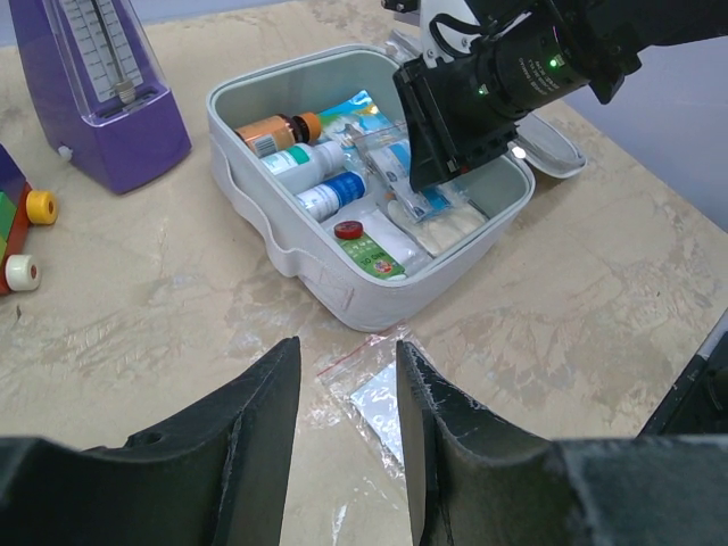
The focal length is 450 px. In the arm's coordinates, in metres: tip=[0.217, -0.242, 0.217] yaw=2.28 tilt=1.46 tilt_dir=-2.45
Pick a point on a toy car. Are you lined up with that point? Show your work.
Toy car: pixel (24, 205)
Spot straight below the gripper: (297, 474)
Offset right in the picture ≈ -0.236 m
Offset up in the picture ≈ 0.183 m
Picture right, in the arm's axes = (cos(yaw), sin(yaw)) = (cos(2.28), sin(2.28)) = (-0.651, 0.759)
Picture up, in the arm's axes = (-sin(yaw), cos(yaw)) = (-0.759, -0.651)
Move = offset right · picture right + offset up · picture up = -0.236 · (-0.651, 0.759) + 0.183 · (-0.759, -0.651) = (0.015, -0.298) m
Goal = tip + move = (0.217, -0.242) + (0.015, -0.298) = (0.232, -0.540) m
Distance to move = √(0.015² + (-0.298)²) = 0.298 m
Lined up (within 0.02 m)? 0.298 ≥ 0.02, so no
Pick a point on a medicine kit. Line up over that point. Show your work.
Medicine kit: pixel (375, 262)
Spot straight below the gripper: (297, 474)
Offset right in the picture ≈ 0.047 m
Offset up in the picture ≈ 0.158 m
Picture right, in the arm's axes = (cos(yaw), sin(yaw)) = (cos(2.28), sin(2.28)) = (-0.651, 0.759)
Picture up, in the arm's axes = (-sin(yaw), cos(yaw)) = (-0.759, -0.651)
Move = offset right · picture right + offset up · picture up = 0.047 · (-0.651, 0.759) + 0.158 · (-0.759, -0.651) = (-0.151, -0.067) m
Goal = tip + move = (0.217, -0.242) + (-0.151, -0.067) = (0.066, -0.309) m
Distance to move = √((-0.151)² + (-0.067)²) = 0.165 m
Lined up already (within 0.02 m)? 0.165 ≥ 0.02, so no
